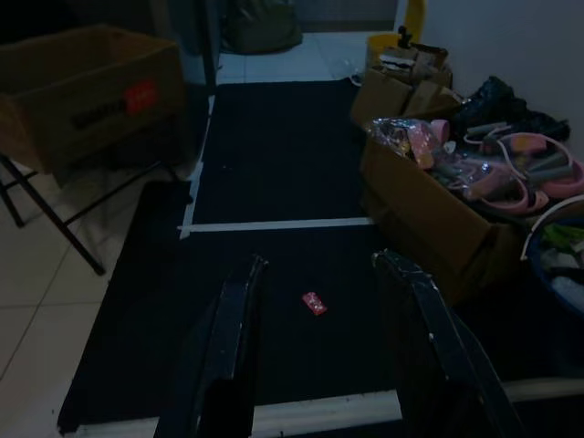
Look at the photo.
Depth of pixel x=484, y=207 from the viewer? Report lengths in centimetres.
86.4 centimetres.
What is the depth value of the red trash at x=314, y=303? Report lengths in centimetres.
102.3 centimetres.
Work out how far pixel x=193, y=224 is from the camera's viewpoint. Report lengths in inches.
50.0 inches.
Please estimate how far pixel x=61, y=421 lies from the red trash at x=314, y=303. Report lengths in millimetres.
630 millimetres.
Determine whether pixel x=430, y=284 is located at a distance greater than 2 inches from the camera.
Yes.
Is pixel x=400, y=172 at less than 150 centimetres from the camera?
Yes.
